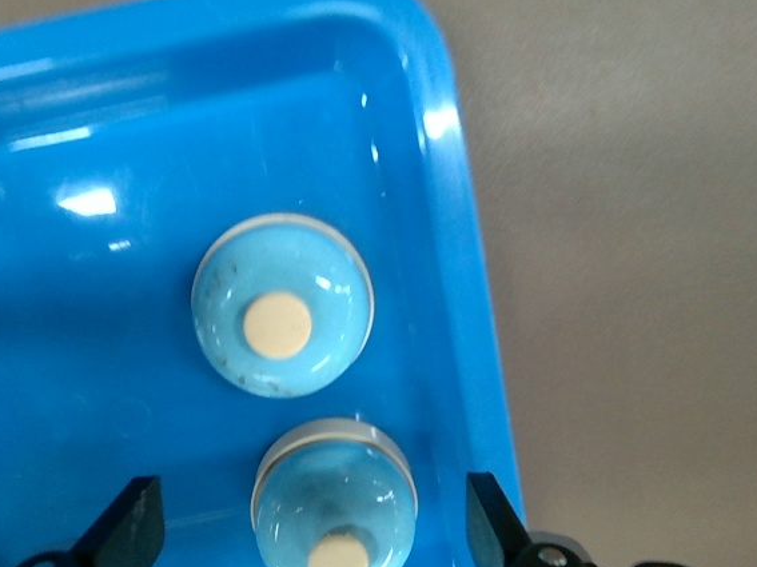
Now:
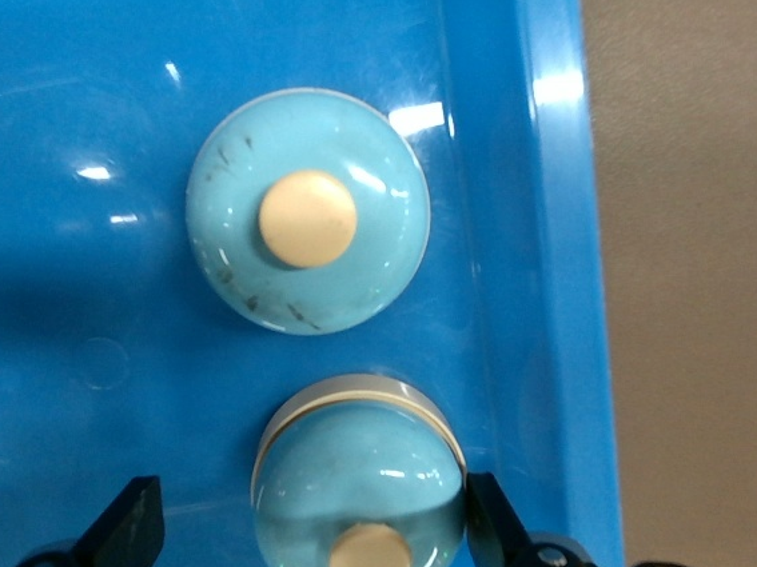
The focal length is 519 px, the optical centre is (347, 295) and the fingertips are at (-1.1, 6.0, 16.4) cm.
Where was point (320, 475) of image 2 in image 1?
[302, 499]
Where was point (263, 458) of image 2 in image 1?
[260, 485]
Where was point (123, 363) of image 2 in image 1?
[147, 417]
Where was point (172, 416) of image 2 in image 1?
[186, 453]
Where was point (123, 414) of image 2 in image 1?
[147, 453]
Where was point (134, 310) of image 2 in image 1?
[153, 374]
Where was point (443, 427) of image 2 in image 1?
[400, 457]
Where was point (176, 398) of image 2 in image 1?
[189, 439]
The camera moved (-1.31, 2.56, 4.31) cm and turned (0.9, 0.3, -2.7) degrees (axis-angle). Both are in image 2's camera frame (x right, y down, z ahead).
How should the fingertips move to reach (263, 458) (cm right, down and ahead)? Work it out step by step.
Same point in image 1: (260, 485)
Lens distortion: small
Corrected for the turn = (260, 485) rotated by (-0.9, -0.3, 2.7) degrees = (248, 490)
Parallax in y = 490 - 458 = 32 px
Pixels from centre = 490 - 295 = 195 px
Depth = (focal length * move down - pixels from centre * move ahead) / parallax = (519 * 2.56 - 195 * 4.31) / 32 = (1328.64 - 840.45) / 32 = 488.19 / 32 = 15.3 cm
Right of the camera = (x - centre x) * depth / focal length = (263 - 347) * 15.3 / 519 = -2.5 cm
Down from the camera = (y - centre y) * depth / focal length = (458 - 295) * 15.3 / 519 = 4.8 cm
Offset = (right, down, depth) - fingertips = (-2.5, 4.8, 15.3) - (-1.1, 6.0, 16.4) = (-1.4, -1.2, -1.1) cm
Between the fingers? maybe
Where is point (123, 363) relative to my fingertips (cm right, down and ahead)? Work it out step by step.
Same point in image 1: (147, 417)
Lens distortion: small
Corrected for the turn = (147, 417) rotated by (-0.9, -0.3, 2.7) degrees = (137, 416)
Parallax in y = 416 - 363 = 53 px
Pixels from centre = 416 - 295 = 121 px
Depth = (focal length * move down - pixels from centre * move ahead) / parallax = (519 * 2.56 - 121 * 4.31) / 53 = (1328.64 - 521.51) / 53 = 807.13 / 53 = 15.2 cm
Right of the camera = (x - centre x) * depth / focal length = (123 - 347) * 15.2 / 519 = -6.6 cm
Down from the camera = (y - centre y) * depth / focal length = (363 - 295) * 15.2 / 519 = 2.0 cm
Offset = (right, down, depth) - fingertips = (-6.6, 2.0, 15.2) - (-1.1, 6.0, 16.4) = (-5.5, -4.0, -1.2) cm
Between the fingers? no
